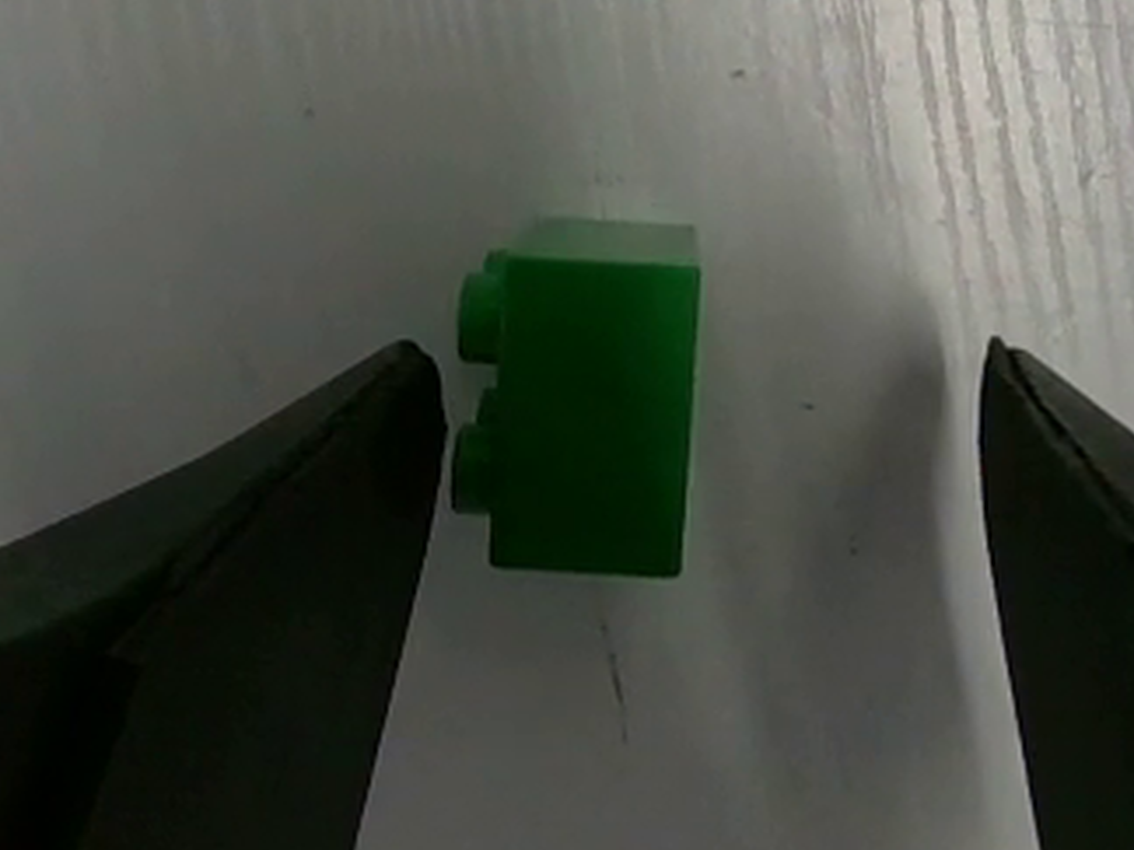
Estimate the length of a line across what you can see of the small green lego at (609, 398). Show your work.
Physical size ~ 2.1 cm
Edge pixels: (486, 391), (696, 403)
Size in pixels = sqrt((696 - 486)**2 + (403 - 391)**2) = 210 px
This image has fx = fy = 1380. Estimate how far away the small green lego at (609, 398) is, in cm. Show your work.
Distance = focal length * physical size / size in pixels = 1380 * 2.1 / 210 = 13.8 cm
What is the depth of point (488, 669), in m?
0.169
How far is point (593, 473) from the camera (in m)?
0.136
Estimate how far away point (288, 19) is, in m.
0.157
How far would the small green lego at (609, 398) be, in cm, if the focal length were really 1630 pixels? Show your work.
Distance = focal length * physical size / size in pixels = 1630 * 2.1 / 210 = 16.3 cm
